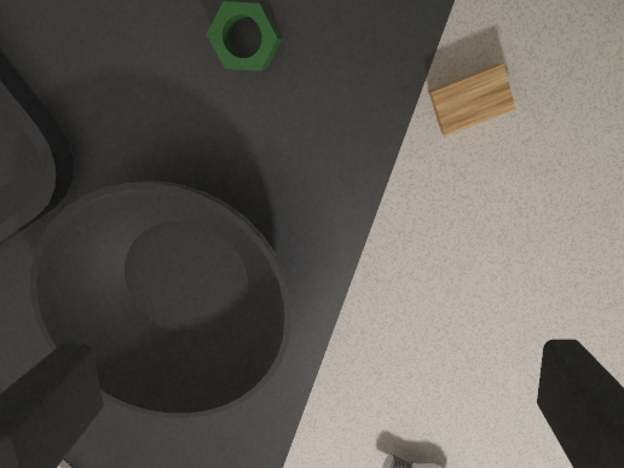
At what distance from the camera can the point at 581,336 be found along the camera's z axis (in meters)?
0.265

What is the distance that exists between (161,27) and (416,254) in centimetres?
15.7

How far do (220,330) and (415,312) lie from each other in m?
0.104

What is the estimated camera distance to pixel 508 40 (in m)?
0.224

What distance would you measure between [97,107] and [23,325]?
132 mm

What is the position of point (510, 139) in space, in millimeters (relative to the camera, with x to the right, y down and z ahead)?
(92, -44, 237)

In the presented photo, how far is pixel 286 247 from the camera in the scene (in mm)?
264

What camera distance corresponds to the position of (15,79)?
0.807 feet

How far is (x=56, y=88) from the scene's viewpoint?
251mm

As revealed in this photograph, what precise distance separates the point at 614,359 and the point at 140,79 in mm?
278

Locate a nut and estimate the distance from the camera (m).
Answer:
[224,33], 0.225 m

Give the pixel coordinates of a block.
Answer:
(472, 99)

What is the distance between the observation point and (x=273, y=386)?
11.50 inches

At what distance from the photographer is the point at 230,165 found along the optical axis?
254mm

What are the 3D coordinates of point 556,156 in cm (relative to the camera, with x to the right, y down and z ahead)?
(11.4, -3.6, 23.7)

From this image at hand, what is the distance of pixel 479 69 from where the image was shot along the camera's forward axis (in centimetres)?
22.9
